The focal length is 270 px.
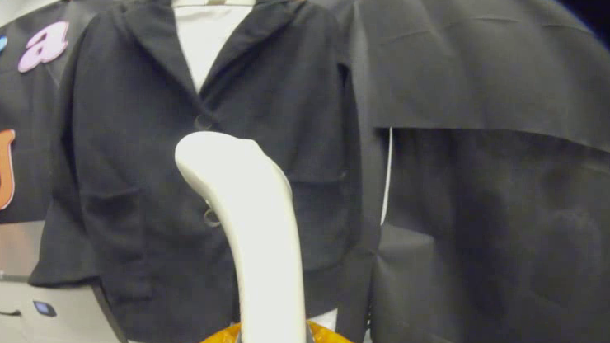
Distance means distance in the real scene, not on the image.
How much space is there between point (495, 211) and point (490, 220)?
0.032 metres

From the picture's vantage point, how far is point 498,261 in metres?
0.460

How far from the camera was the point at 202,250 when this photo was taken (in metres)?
0.298

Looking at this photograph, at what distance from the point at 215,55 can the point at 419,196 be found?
2.309ft

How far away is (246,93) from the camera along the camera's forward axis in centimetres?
31.7

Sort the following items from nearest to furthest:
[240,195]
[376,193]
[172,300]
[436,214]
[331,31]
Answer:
1. [240,195]
2. [172,300]
3. [331,31]
4. [436,214]
5. [376,193]

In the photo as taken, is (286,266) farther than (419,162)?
No

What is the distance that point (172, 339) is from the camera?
272 mm

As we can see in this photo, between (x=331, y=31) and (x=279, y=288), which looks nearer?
(x=279, y=288)

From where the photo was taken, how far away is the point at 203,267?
29.8 centimetres

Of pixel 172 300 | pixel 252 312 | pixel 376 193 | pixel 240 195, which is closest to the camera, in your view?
pixel 252 312

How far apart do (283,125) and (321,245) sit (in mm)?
200

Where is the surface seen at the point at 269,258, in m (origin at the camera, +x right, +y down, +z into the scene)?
(-0.015, 0.043, 0.110)

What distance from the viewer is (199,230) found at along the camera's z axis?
11.64 inches

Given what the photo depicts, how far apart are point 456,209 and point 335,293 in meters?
0.436

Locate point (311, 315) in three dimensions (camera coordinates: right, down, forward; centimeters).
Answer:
(1.5, 26.2, 36.8)

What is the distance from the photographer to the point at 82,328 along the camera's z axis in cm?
24.3

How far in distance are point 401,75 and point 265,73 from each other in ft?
1.760

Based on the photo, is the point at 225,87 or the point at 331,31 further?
the point at 331,31

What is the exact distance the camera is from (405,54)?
0.683m

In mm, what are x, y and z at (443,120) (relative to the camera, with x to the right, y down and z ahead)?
(334, -156, 574)

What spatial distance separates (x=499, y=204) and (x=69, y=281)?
2.671 feet

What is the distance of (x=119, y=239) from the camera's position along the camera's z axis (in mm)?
262
